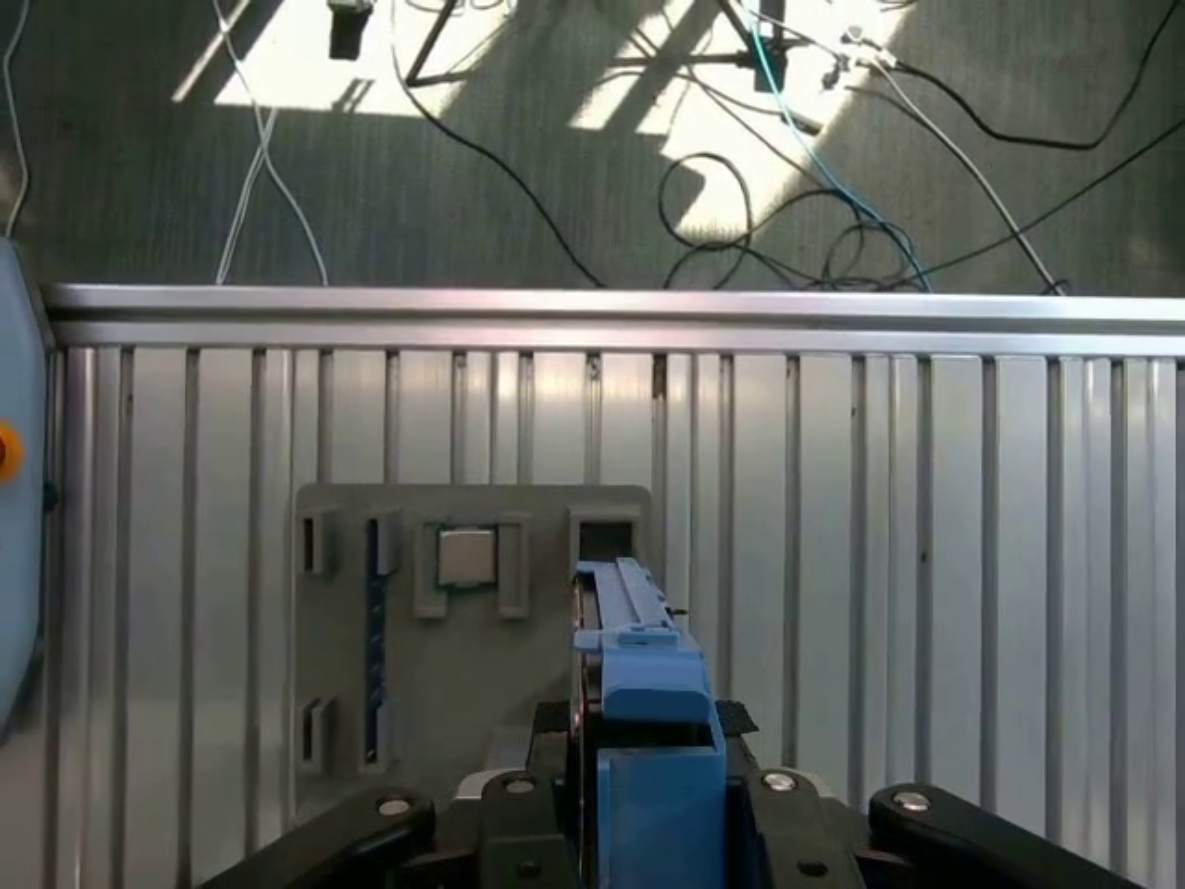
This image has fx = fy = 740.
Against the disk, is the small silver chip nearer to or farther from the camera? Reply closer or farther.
Farther
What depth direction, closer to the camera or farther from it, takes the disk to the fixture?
Farther
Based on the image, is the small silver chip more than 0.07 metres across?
No
